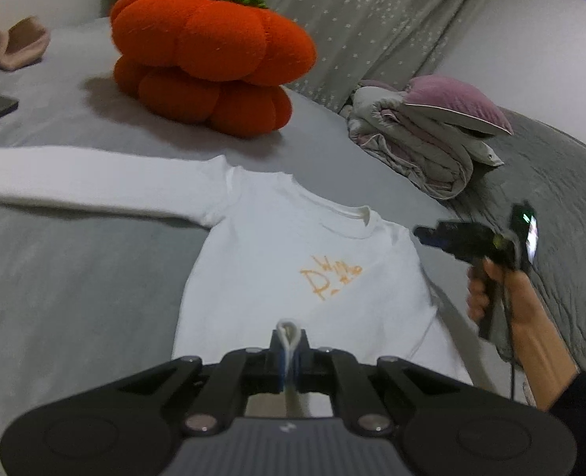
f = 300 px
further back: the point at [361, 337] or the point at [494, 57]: point at [494, 57]
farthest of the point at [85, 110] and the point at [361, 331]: point at [85, 110]
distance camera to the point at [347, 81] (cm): 218.9
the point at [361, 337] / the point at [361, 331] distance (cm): 0.7
